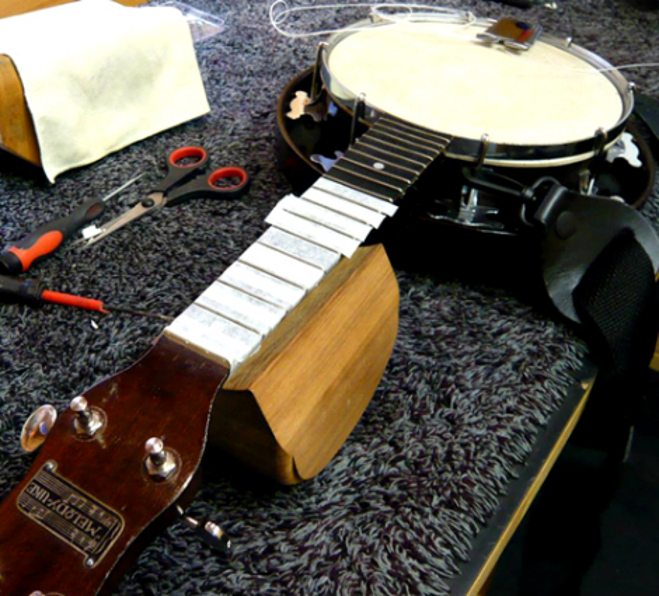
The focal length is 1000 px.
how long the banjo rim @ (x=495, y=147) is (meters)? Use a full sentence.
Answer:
The longest measurement of the banjo rim @ (x=495, y=147) is around 0.234 m.
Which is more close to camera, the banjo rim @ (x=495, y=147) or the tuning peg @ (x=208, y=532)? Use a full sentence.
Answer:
The nearer to the camera, of the banjo rim @ (x=495, y=147) and the tuning peg @ (x=208, y=532), is the tuning peg.
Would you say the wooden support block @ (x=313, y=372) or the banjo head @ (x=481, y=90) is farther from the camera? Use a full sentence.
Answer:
For the wooden support block @ (x=313, y=372) versus the banjo head @ (x=481, y=90), the deeper object is the banjo head.
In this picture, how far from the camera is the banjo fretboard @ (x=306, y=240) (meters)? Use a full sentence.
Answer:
The banjo fretboard @ (x=306, y=240) sits 0.664 m from the camera.
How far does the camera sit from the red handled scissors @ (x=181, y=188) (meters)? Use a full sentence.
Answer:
Seen from the camera, the red handled scissors @ (x=181, y=188) lies at a depth of 0.881 m.
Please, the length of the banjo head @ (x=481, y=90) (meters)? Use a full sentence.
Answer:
Along its longest axis, the banjo head @ (x=481, y=90) measures 0.259 m.
